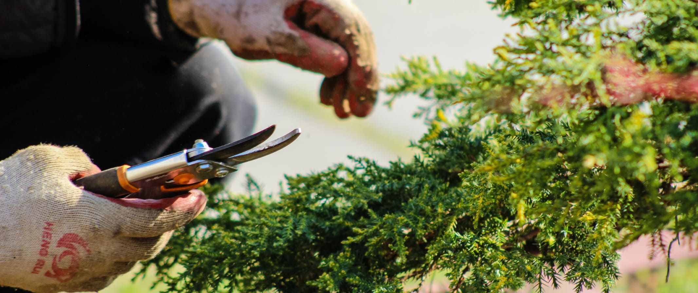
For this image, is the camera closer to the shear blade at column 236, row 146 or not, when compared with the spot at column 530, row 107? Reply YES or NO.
NO
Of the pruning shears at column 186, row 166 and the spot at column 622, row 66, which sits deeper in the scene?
pruning shears at column 186, row 166
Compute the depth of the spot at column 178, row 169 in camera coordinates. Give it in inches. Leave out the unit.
15.6
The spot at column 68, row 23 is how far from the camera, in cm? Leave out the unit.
54.1
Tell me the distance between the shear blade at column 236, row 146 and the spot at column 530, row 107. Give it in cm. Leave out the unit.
18.9
